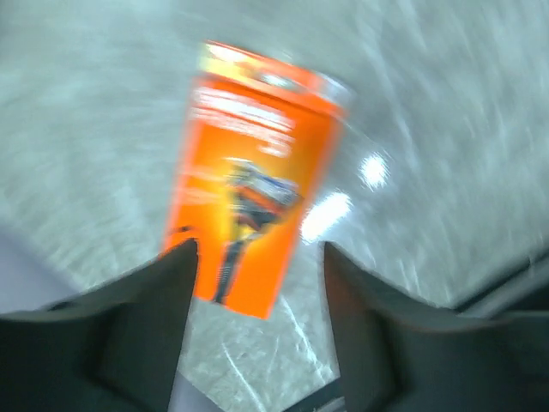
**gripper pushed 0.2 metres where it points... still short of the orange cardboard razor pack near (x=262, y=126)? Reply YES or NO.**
NO

